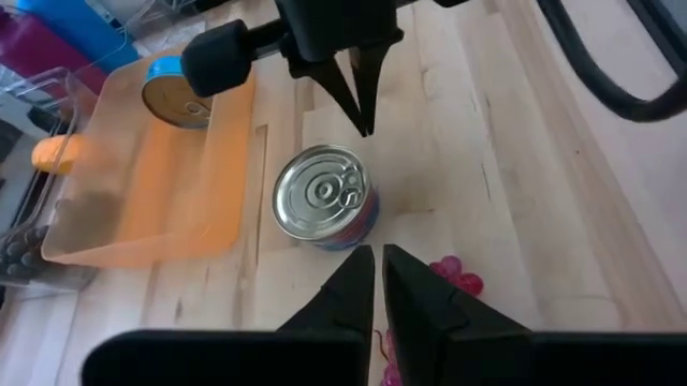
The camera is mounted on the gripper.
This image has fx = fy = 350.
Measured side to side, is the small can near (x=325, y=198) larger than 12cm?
No.
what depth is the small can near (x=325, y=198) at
Somewhere near 278mm.
